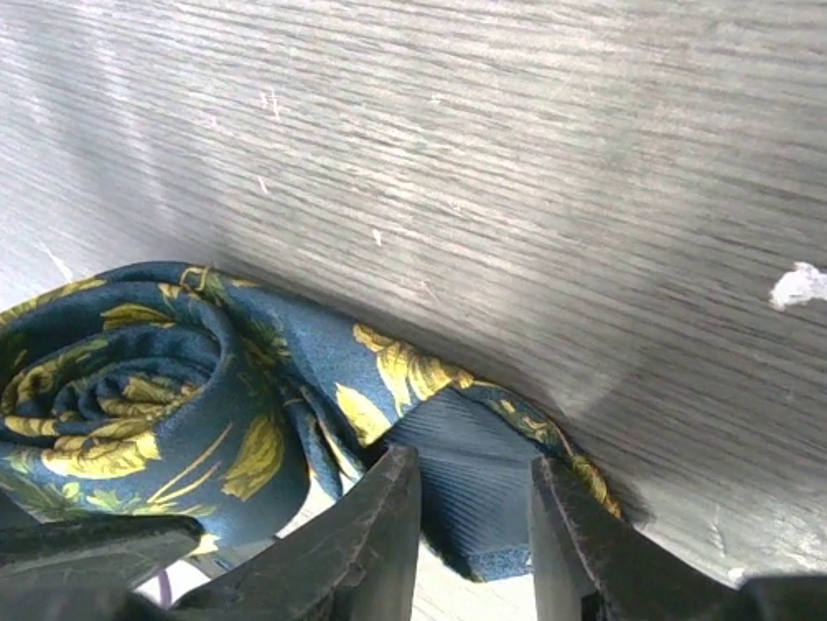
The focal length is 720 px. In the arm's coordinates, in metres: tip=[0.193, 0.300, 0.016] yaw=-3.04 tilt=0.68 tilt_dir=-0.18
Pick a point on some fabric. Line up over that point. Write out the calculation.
Fabric: at (173, 438)
Going straight down, the gripper lands at: (476, 465)
Error right in the image ≈ -0.057 m
Error up in the image ≈ 0.002 m
Image right, in the arm's axes = (cos(yaw), sin(yaw)) = (cos(-3.04), sin(-3.04)) = (-0.995, -0.101)
Image up, in the arm's axes = (-sin(yaw), cos(yaw)) = (0.101, -0.995)
Move = error right · image right + error up · image up = -0.057 · (-0.995, -0.101) + 0.002 · (0.101, -0.995) = (0.057, 0.004) m
New position = tip + move = (0.193, 0.300) + (0.057, 0.004) = (0.250, 0.304) m
Distance to move = √(0.057² + 0.004²) = 0.057 m
Already lined up (within 0.02 m)? 0.057 ≥ 0.02, so no
